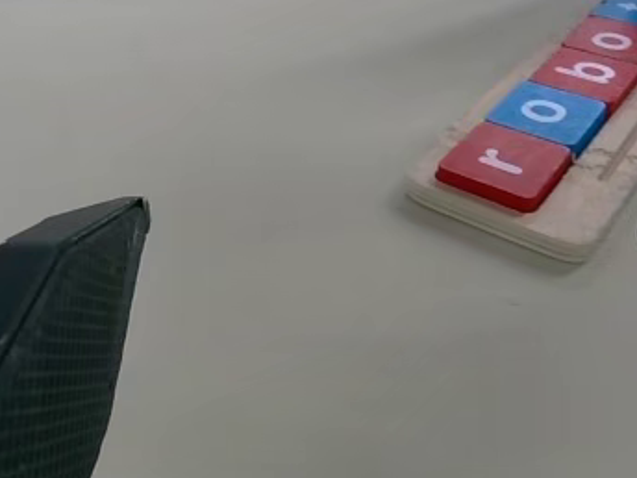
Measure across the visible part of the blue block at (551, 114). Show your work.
True size ≈ 3.0 cm
Endpoints: (506, 97), (596, 131)
Size in the image = √((596 - 506)² + (131 - 97)²) = 96 px
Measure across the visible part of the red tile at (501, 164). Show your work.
True size ≈ 2.9 cm
Endpoints: (457, 148), (554, 184)
Size in the image = √((554 - 457)² + (184 - 148)²) = 103 px
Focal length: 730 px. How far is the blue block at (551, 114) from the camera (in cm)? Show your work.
Depth = focal length × true size / size in the image = 730 × 3.0 / 96 = 22.8 cm
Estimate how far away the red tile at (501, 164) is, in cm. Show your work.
Depth = focal length × true size / size in the image = 730 × 2.9 / 103 = 20.6 cm
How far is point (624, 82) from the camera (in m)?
0.234
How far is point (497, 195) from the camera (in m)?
0.191
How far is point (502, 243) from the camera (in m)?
0.189
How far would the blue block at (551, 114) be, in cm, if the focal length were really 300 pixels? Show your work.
Depth = focal length × true size / size in the image = 300 × 3.0 / 96 = 9.4 cm
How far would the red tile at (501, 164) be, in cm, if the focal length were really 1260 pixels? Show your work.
Depth = focal length × true size / size in the image = 1260 × 2.9 / 103 = 35.5 cm
